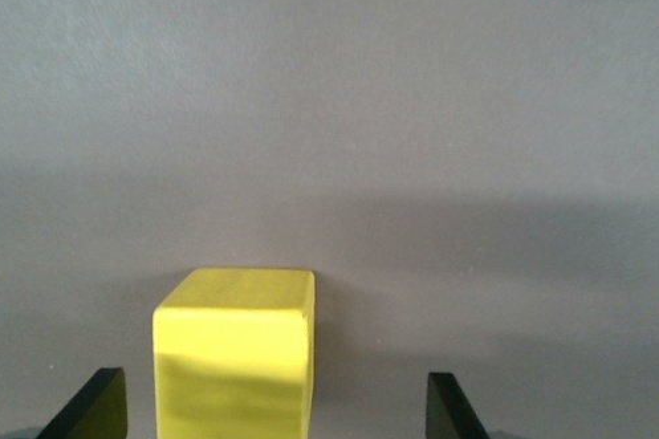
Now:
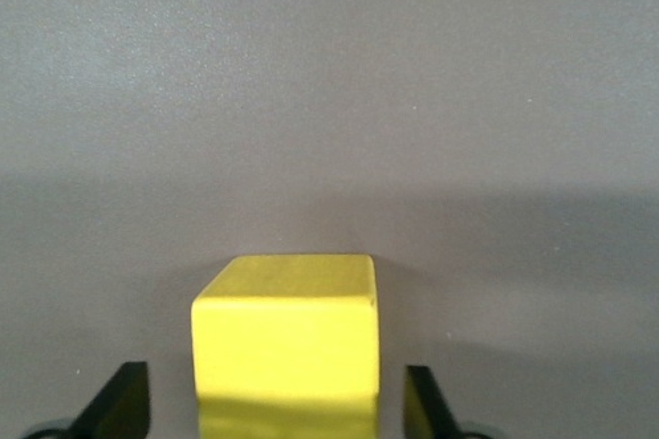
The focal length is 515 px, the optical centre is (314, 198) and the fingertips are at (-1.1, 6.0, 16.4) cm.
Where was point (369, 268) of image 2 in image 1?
[309, 283]
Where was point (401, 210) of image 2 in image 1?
[345, 224]
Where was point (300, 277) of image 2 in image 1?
[248, 291]
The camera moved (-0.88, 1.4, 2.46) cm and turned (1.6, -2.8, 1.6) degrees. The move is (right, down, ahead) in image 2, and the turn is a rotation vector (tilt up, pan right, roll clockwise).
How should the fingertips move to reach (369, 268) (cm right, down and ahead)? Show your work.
Match in image 1: (309, 283)
Lens distortion: small
With the camera's turn undone = (309, 283) rotated by (-1.6, 2.8, -1.6) degrees = (337, 298)
Parallax in x = 337 - 369 = -32 px
Pixels from centre = 337 - 314 = 23 px
Depth = (focal length * move right - pixels from centre * move ahead) / parallax = (515 * (-0.88) - 23 * 2.46) / (-32) = (-453.2 - 56.58) / (-32) = -509.78 / (-32) = 15.9 cm
Right of the camera = (x - centre x) * depth / focal length = (369 - 314) * 15.9 / 515 = 1.7 cm
Down from the camera = (y - centre y) * depth / focal length = (268 - 198) * 15.9 / 515 = 2.2 cm
Offset = (right, down, depth) - fingertips = (1.7, 2.2, 15.9) - (-1.1, 6.0, 16.4) = (2.8, -3.8, -0.5) cm
If I closed now, would that point be between the fingertips? no
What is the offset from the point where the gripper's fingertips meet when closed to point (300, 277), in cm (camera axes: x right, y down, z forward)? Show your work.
Match in image 1: (248, 291)
Lens distortion: small
With the camera's turn undone = (248, 291) rotated by (-1.6, 2.8, -1.6) degrees = (276, 307)
Parallax in y = 307 - 277 = 30 px
Pixels from centre = 307 - 198 = 109 px
Depth = (focal length * move down - pixels from centre * move ahead) / parallax = (515 * 1.4 - 109 * 2.46) / 30 = (721 - 268.14) / 30 = 452.86 / 30 = 15.1 cm
Right of the camera = (x - centre x) * depth / focal length = (300 - 314) * 15.1 / 515 = -0.4 cm
Down from the camera = (y - centre y) * depth / focal length = (277 - 198) * 15.1 / 515 = 2.3 cm
Offset = (right, down, depth) - fingertips = (-0.4, 2.3, 15.1) - (-1.1, 6.0, 16.4) = (0.7, -3.7, -1.3) cm
If I closed now, would that point be between the fingertips? no
